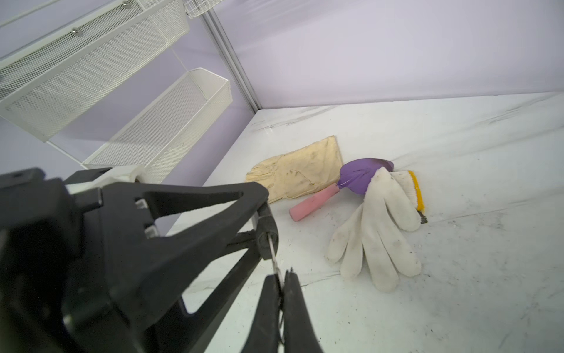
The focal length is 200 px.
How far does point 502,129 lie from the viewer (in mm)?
329

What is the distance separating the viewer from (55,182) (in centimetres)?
6.8

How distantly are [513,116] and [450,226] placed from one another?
0.753ft

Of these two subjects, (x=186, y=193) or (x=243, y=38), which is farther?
(x=243, y=38)

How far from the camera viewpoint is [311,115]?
57.8 cm

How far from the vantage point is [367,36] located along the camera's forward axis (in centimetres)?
43.0

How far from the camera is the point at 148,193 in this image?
0.319 ft

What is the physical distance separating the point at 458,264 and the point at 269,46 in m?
0.604

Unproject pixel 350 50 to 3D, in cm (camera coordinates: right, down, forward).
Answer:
(17.1, -26.7, 46.9)

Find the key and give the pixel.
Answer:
[275, 266]

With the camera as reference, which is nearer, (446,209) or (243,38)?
(446,209)

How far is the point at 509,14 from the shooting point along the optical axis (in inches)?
12.20

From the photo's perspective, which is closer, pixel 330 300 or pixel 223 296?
pixel 223 296

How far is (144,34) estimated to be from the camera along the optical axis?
371 millimetres

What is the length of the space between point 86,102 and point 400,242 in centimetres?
53.8

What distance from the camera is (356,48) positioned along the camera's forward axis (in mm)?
459

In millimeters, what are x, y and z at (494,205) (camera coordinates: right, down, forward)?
(296, 45, 271)

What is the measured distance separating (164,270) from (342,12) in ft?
1.733
